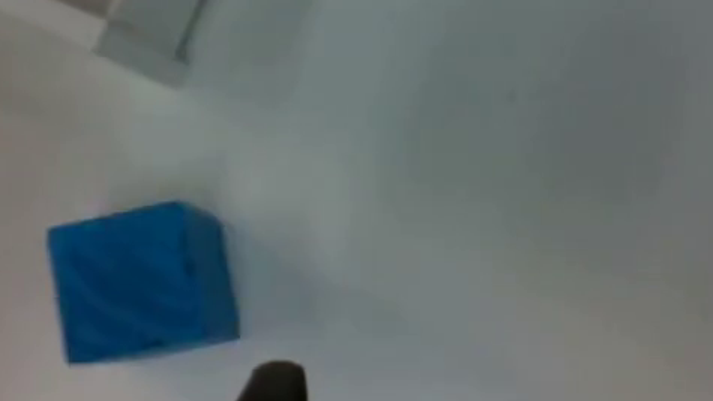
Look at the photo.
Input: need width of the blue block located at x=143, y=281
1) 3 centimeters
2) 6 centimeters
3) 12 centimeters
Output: 2)
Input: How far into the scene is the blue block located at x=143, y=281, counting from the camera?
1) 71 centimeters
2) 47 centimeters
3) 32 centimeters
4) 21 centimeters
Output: 3)
